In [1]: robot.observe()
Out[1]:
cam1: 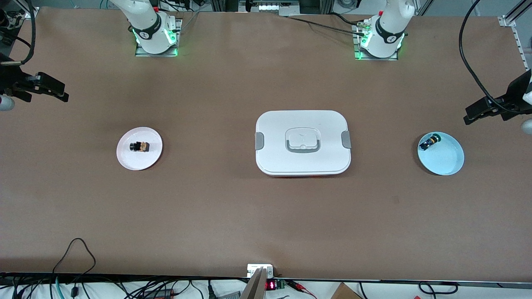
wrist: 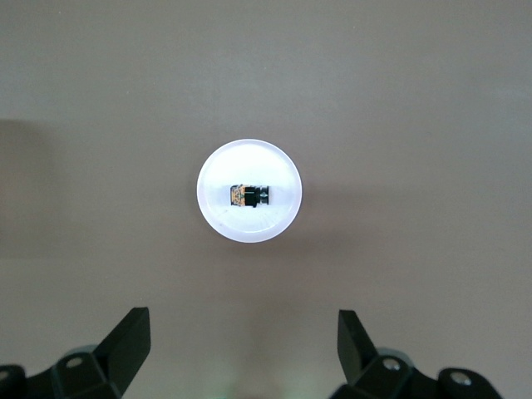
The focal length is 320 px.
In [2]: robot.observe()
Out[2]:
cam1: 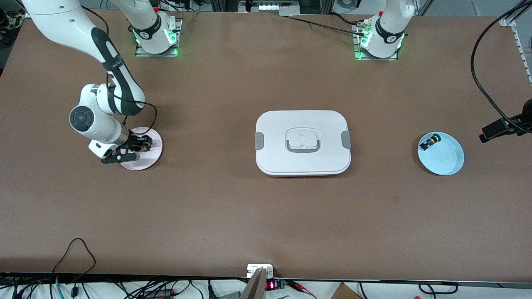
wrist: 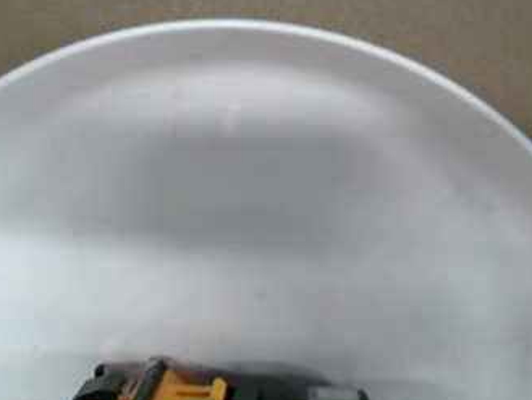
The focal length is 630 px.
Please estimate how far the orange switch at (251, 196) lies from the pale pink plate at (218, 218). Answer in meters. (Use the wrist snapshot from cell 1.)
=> Roughly 0.081 metres.
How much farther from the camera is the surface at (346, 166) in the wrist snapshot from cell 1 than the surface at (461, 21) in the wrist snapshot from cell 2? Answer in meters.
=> 0.435 metres.
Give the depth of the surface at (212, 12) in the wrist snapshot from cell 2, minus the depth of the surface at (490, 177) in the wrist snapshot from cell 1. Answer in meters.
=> -0.435 metres.
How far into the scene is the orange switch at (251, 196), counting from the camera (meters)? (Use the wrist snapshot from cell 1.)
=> Roughly 0.560 metres.
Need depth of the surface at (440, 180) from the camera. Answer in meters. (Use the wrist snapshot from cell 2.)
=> Roughly 0.140 metres.
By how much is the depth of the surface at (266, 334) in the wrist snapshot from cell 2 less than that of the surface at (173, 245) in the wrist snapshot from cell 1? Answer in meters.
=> 0.457 metres.
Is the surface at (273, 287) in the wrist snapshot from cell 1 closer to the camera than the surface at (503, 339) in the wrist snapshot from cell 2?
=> No.
